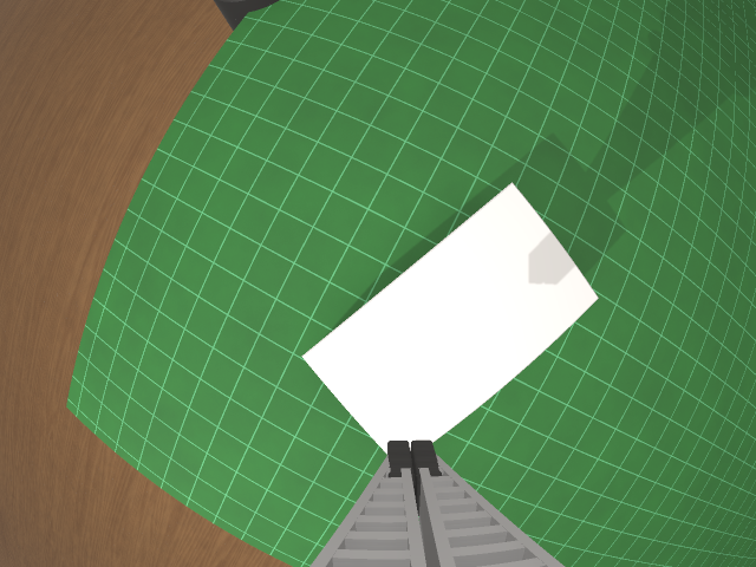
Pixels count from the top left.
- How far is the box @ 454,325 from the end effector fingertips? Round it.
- Approximately 9 cm.
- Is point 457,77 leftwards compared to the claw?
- no
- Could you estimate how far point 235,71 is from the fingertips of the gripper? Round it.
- The gap is 30 cm.
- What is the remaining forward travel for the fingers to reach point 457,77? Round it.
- Roughly 12 cm.
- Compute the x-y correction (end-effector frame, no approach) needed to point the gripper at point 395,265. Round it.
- That's 0 cm left and 8 cm up.
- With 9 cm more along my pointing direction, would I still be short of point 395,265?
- yes
